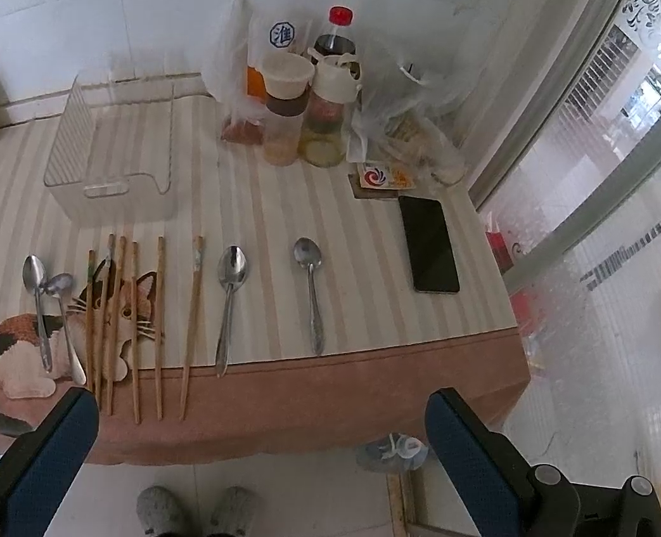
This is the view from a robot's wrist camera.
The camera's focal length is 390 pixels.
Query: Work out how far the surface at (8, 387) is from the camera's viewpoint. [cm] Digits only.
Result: 34.5
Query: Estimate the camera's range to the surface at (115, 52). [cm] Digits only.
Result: 50.7
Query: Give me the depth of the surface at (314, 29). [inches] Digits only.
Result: 22.1
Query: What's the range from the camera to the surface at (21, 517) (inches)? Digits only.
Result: 1.9
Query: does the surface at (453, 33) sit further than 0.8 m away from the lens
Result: No.
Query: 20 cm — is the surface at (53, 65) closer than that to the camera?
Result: No.
